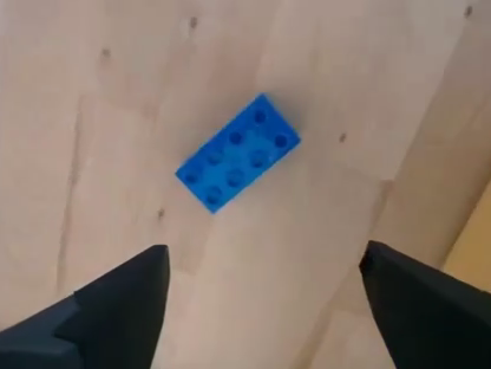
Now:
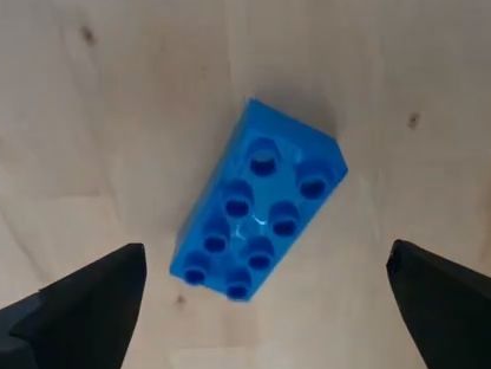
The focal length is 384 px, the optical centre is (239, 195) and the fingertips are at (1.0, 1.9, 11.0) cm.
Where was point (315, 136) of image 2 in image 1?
[288, 124]
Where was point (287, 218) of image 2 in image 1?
[259, 159]
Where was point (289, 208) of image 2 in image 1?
[262, 154]
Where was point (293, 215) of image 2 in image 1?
[262, 160]
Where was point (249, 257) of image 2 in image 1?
[229, 177]
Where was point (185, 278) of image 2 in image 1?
[184, 179]
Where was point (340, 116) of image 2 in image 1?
[305, 120]
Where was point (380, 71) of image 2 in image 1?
[332, 103]
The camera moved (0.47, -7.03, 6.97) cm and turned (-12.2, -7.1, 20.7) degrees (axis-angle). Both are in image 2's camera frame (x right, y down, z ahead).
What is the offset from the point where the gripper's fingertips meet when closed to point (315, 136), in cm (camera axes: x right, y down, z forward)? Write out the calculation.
Same point in image 1: (288, 124)
Lens distortion: small
Corrected for the turn = (288, 124) rotated by (12.2, 7.1, -20.7) degrees = (295, 10)
Shift in y = 10 - 136 = -126 px
Pixels from centre = 10 - 195 = -185 px
Depth = (focal length * move down - pixels from centre * move ahead) / shift = (384 * (-7.03) - (-185) * 6.97) / (-126) = (-2699.52 - (-1289.45)) / (-126) = -1410.07 / (-126) = 11.2 cm
Right of the camera = (x - centre x) * depth / focal length = (315 - 239) * 11.2 / 384 = 2.2 cm
Down from the camera = (y - centre y) * depth / focal length = (136 - 195) * 11.2 / 384 = -1.7 cm
Offset = (right, down, depth) - fingertips = (2.2, -1.7, 11.2) - (1.0, 1.9, 11.0) = (1.2, -3.6, 0.2) cm
Is that point where the fingertips would close? no
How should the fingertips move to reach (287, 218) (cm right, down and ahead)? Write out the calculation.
Same point in image 1: (259, 159)
Lens distortion: small
Corrected for the turn = (259, 159) rotated by (12.2, 7.1, -20.7) degrees = (278, 60)
Shift in y = 60 - 218 = -158 px
Pixels from centre = 60 - 195 = -135 px
Depth = (focal length * move down - pixels from centre * move ahead) / shift = (384 * (-7.03) - (-135) * 6.97) / (-158) = (-2699.52 - (-940.95)) / (-158) = -1758.57 / (-158) = 11.1 cm
Right of the camera = (x - centre x) * depth / focal length = (287 - 239) * 11.1 / 384 = 1.4 cm
Down from the camera = (y - centre y) * depth / focal length = (218 - 195) * 11.1 / 384 = 0.7 cm
Offset = (right, down, depth) - fingertips = (1.4, 0.7, 11.1) - (1.0, 1.9, 11.0) = (0.4, -1.2, 0.1) cm
Is that point where the fingertips would close? maybe
